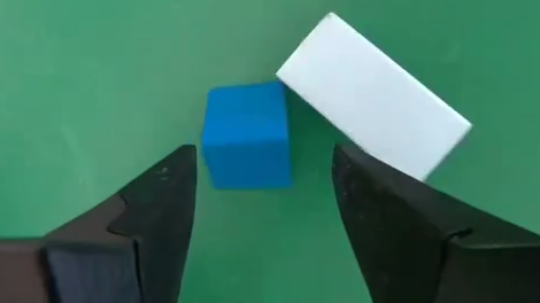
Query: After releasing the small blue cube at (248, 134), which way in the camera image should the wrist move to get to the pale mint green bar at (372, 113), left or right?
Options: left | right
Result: right
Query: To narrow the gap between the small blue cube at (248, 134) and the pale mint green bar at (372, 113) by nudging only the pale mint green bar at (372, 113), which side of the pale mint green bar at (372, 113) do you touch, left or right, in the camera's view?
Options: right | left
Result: right
